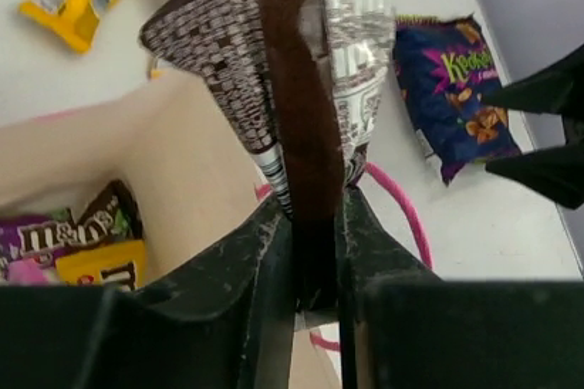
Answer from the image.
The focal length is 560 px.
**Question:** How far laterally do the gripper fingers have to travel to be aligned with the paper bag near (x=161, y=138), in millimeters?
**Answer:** left by 102 millimeters

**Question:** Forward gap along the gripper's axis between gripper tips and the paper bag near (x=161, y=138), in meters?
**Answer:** approx. 0.126 meters

